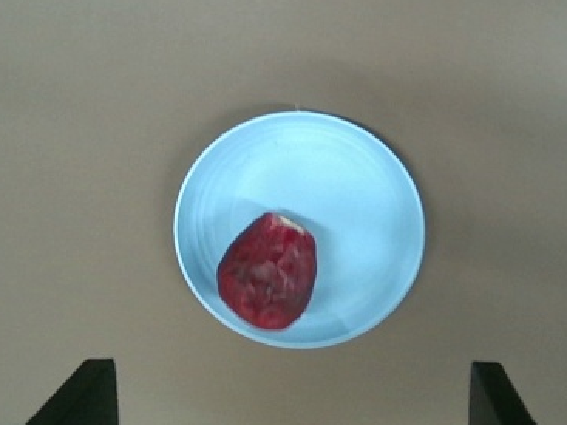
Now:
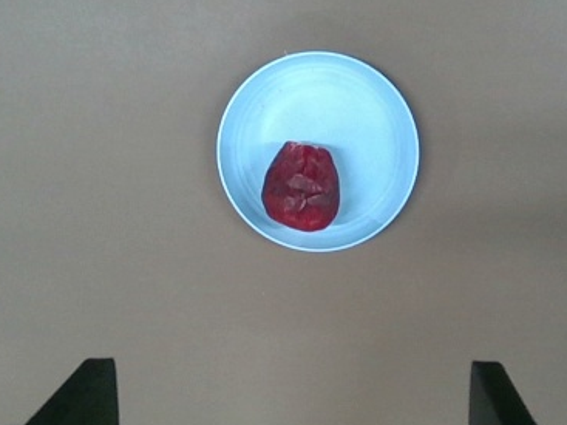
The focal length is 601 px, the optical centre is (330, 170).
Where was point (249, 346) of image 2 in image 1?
[153, 415]
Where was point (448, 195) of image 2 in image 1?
[432, 313]
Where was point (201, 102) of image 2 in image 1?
[174, 128]
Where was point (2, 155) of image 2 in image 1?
out of view
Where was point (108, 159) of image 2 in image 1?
[38, 162]
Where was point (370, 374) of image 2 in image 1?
out of view
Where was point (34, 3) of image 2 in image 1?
out of view
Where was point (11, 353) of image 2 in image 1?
out of view
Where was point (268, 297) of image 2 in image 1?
[191, 368]
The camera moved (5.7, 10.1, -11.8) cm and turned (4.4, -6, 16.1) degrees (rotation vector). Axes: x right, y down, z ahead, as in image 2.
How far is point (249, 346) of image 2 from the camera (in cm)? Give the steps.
Match in image 1: (153, 415)
Lens distortion: small
Corrected for the turn = (153, 415) rotated by (-4.4, 6, -16.1) degrees = (295, 497)
Shift in y = 497 − 346 = 151 px
Pixels from centre = 497 − 170 = 327 px
Depth = (focal length × move down − pixels from centre × move ahead) / shift = (601 × 10.1 − 327 × (-11.8)) / 151 = (6070.1 − (-3858.6)) / 151 = 9928.7 / 151 = 65.8 cm
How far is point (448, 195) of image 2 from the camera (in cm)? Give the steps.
Match in image 1: (432, 313)
Lens distortion: small
Corrected for the turn = (432, 313) rotated by (-4.4, 6, -16.1) degrees = (545, 322)
Shift in y = 322 − 195 = 127 px
Pixels from centre = 322 − 170 = 152 px
Depth = (focal length × move down − pixels from centre × move ahead) / shift = (601 × 10.1 − 152 × (-11.8)) / 127 = (6070.1 − (-1793.6)) / 127 = 7863.7 / 127 = 61.9 cm
